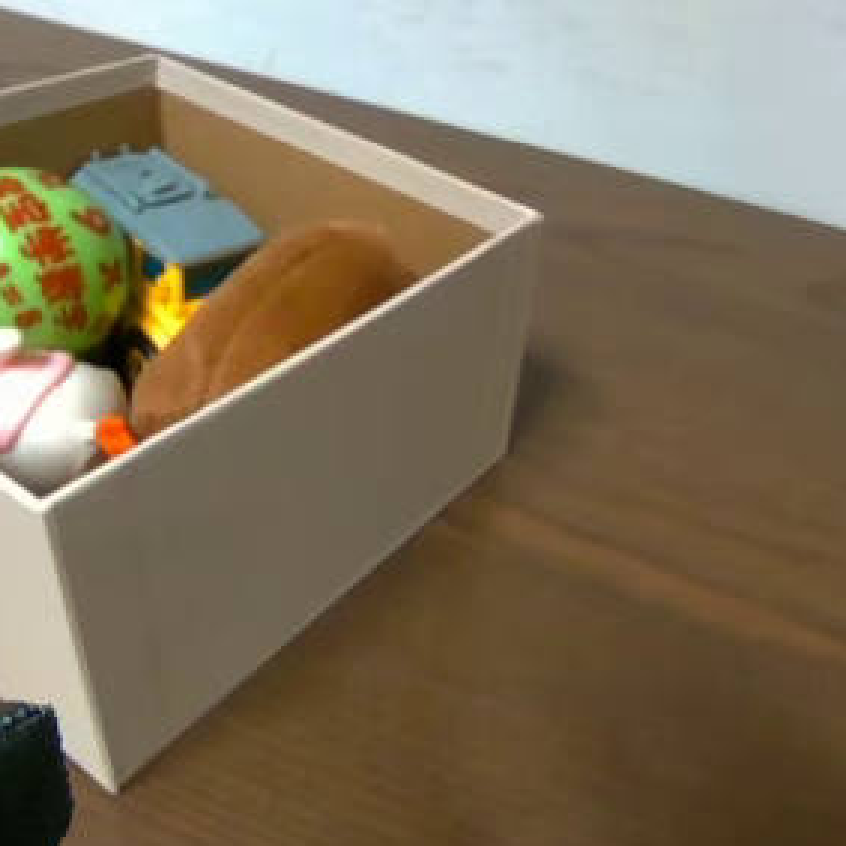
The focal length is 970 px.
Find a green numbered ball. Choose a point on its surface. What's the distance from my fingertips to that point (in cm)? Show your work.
Where the fingertips would meet: pixel (509, 794), depth ≈ 9.5 cm
Green numbered ball: pixel (19, 243), depth ≈ 29.7 cm
Forward = object depth − fingertip depth = 29.7 − 9.5 = 20.2 cm
Right of the fingertips ≈ -15.1 cm
Down from the fingertips ≈ -9.5 cm
Total distance = √(forward² + right² + down²) = √(20.2² + (-15.1)² + (-9.5)²) = 26.9 cm
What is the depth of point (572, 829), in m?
0.259
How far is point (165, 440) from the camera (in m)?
0.205
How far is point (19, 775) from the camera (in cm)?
9.0
